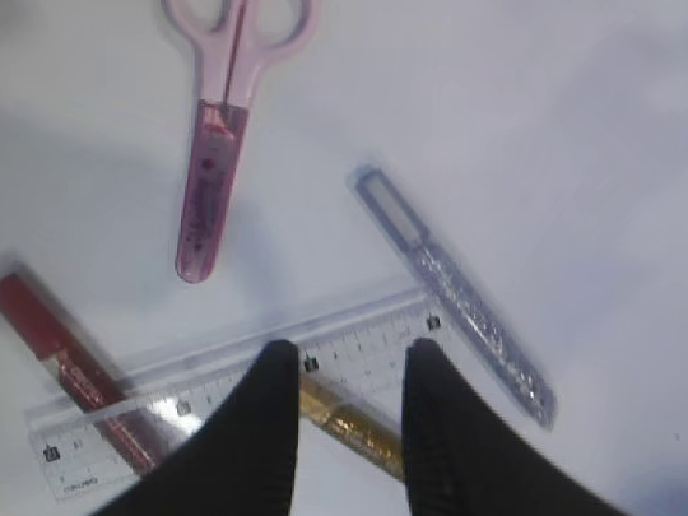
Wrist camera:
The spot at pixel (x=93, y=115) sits 22.4 centimetres from the camera.
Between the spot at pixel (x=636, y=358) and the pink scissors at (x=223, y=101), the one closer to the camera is the pink scissors at (x=223, y=101).
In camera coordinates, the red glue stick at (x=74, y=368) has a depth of 23.6 centimetres.
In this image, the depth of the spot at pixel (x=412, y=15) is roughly 22.6 centimetres.
